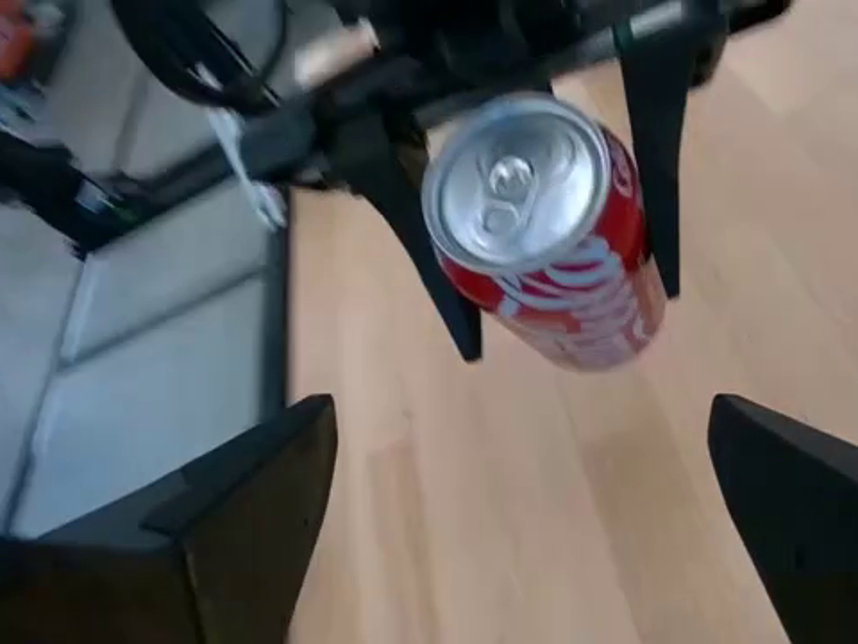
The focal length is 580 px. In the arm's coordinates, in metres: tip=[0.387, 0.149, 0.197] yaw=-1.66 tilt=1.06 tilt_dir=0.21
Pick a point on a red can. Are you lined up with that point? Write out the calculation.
Red can: at (547, 228)
Where the gripper would land if it went straight down: (712, 602)
Offset right in the picture ≈ -0.001 m
Offset up in the picture ≈ 0.066 m
Picture right, in the arm's axes = (cos(yaw), sin(yaw)) = (cos(-1.66), sin(-1.66)) = (-0.089, -0.996)
Picture up, in the arm's axes = (-sin(yaw), cos(yaw)) = (0.996, -0.089)
Move = offset right × picture right + offset up × picture up = -0.001 × (-0.089, -0.996) + 0.066 × (0.996, -0.089) = (0.066, -0.005) m
New position = tip + move = (0.387, 0.149) + (0.066, -0.005) = (0.453, 0.144) m
Length of the move = √(0.066² + (-0.005)²) = 0.066 m
Lined up (within 0.02 m)? 0.066 ≥ 0.02, so no
